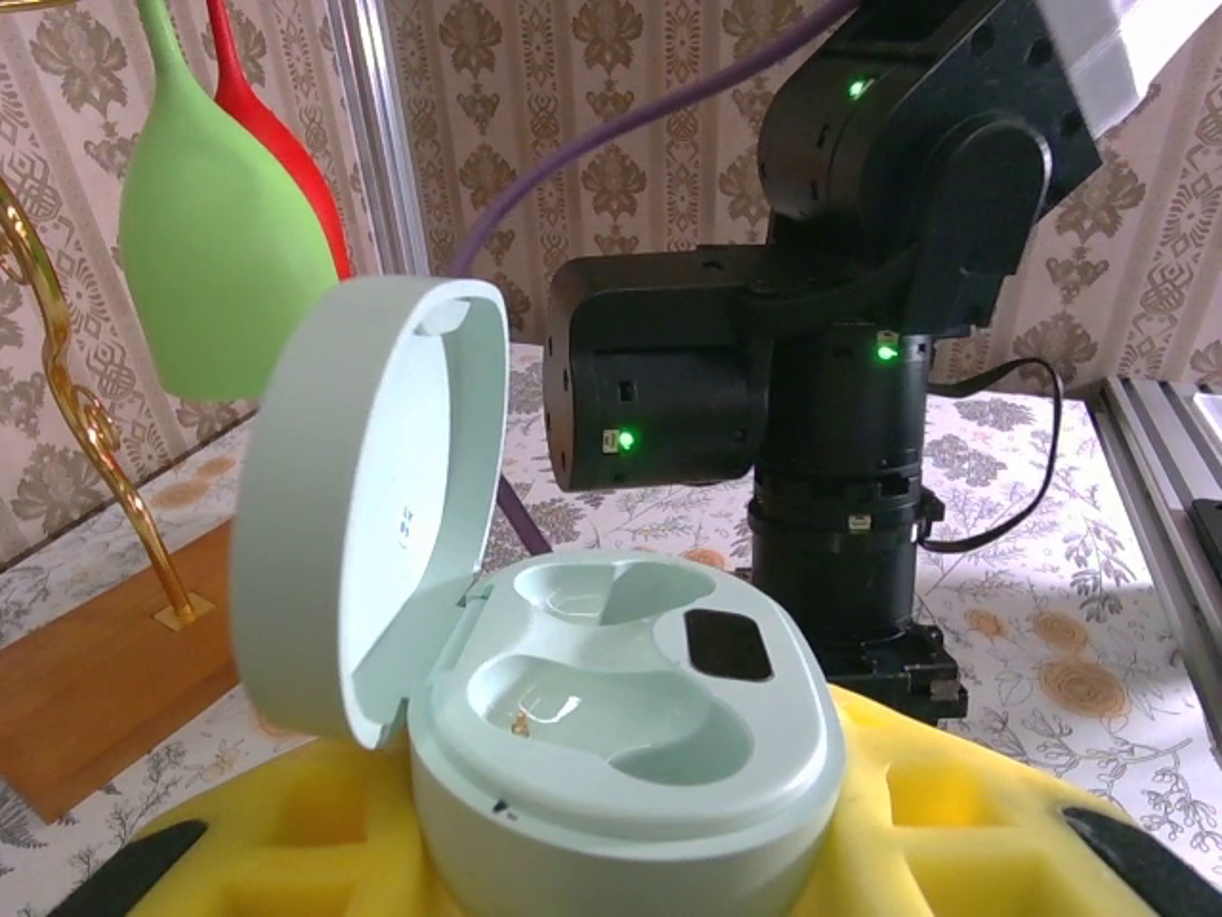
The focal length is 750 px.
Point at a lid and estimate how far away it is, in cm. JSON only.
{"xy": [333, 610], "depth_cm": 6.2}
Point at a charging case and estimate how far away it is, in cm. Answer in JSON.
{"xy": [617, 721], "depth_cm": 7.4}
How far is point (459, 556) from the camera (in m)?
0.12
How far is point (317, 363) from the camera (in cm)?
6.6
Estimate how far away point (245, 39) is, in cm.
63.6
